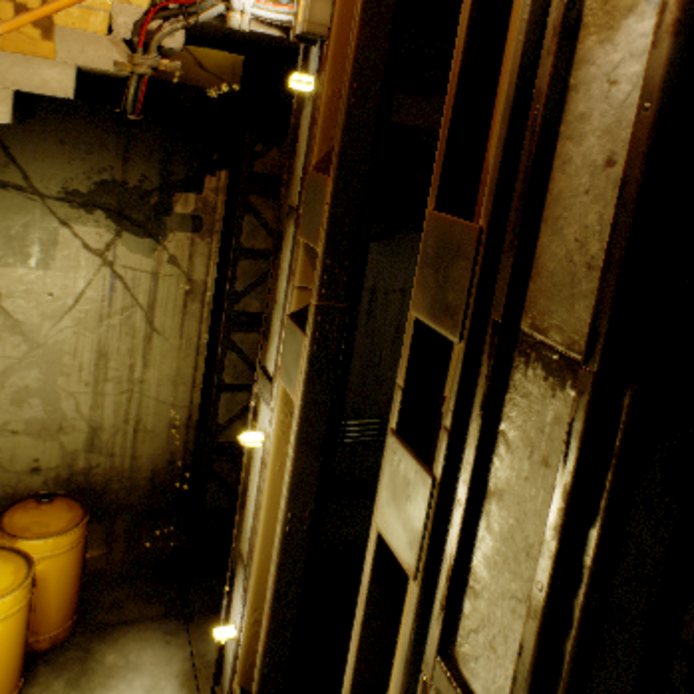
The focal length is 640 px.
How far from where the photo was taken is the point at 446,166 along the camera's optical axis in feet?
8.71

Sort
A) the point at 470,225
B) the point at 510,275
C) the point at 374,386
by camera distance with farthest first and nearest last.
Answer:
the point at 374,386 > the point at 470,225 > the point at 510,275

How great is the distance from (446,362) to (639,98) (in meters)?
1.51

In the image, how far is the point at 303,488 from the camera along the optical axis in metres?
4.57

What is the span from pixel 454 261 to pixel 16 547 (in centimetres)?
513

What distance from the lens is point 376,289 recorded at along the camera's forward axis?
7.97 meters

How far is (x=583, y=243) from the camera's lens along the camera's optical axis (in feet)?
6.51

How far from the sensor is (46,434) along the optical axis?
23.6 feet

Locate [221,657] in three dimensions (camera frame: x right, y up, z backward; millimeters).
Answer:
(-1089, -2663, -6239)

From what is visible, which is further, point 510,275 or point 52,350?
point 52,350

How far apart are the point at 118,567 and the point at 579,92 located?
24.1 ft

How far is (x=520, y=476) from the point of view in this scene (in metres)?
2.31

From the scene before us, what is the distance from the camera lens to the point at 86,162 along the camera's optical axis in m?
6.30

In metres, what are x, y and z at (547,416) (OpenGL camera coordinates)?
(0.68, -0.22, -2.17)

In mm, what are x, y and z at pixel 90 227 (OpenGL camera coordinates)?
(-2630, 1272, -6551)

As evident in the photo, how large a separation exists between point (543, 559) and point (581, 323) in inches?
29.6

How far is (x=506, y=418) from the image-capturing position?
2382mm

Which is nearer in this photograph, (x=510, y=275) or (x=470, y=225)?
(x=510, y=275)

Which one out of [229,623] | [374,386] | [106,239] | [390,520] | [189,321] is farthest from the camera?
[374,386]

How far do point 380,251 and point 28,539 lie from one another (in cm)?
463

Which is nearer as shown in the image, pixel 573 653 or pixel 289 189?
pixel 573 653

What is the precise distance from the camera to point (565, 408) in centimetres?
209

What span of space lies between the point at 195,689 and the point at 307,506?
2.88 metres
